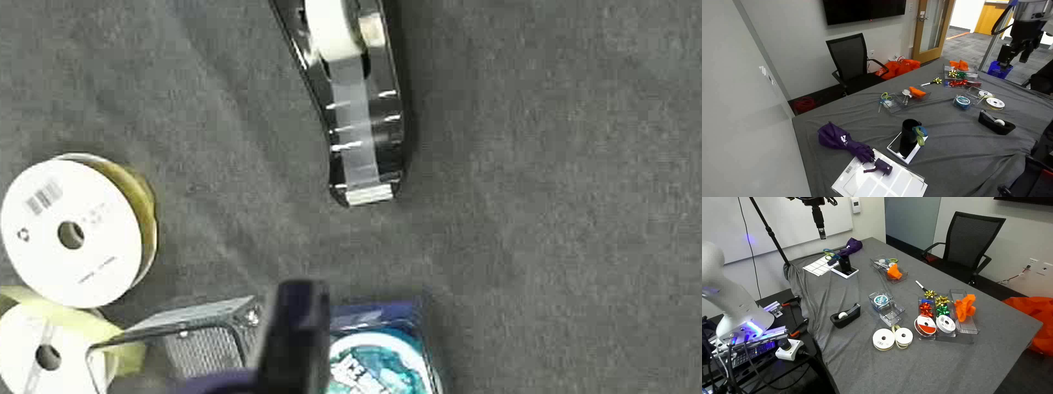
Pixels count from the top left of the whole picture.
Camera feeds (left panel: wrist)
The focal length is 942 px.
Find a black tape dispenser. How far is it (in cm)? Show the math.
Position in the image: (347, 61)
Edges: (296, 65), (392, 33)
Span in the image = √((392 − 296)² + (65 − 33)²) = 101 px
Physical span ≈ 5.7 cm
Depth = focal length × physical span ÷ span in the image = 942 × 5.7 ÷ 101 = 53.2 cm
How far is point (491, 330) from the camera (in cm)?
58.2
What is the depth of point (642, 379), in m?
0.57
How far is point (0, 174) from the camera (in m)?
0.63
